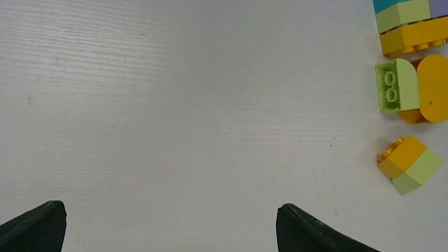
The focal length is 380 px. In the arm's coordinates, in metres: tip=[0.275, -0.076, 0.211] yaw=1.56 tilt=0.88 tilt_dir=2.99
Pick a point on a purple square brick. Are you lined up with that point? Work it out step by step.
Purple square brick: pixel (443, 5)
Spot straight below the gripper: (138, 183)
Gap right in the picture ≈ 0.273 m
Gap up in the picture ≈ 0.165 m
Picture right, in the arm's axes = (cos(yaw), sin(yaw)) = (cos(1.56), sin(1.56)) = (0.011, 1.000)
Picture up, in the arm's axes = (-sin(yaw), cos(yaw)) = (-1.000, 0.011)
Move = gap right × picture right + gap up × picture up = 0.273 × (0.011, 1.000) + 0.165 × (-1.000, 0.011) = (-0.162, 0.275) m
Goal = tip + move = (0.275, -0.076) + (-0.162, 0.275) = (0.113, 0.199) m
Length of the move = √((-0.162)² + 0.275²) = 0.319 m
Lined up (within 0.02 m)? 0.319 ≥ 0.02, so no
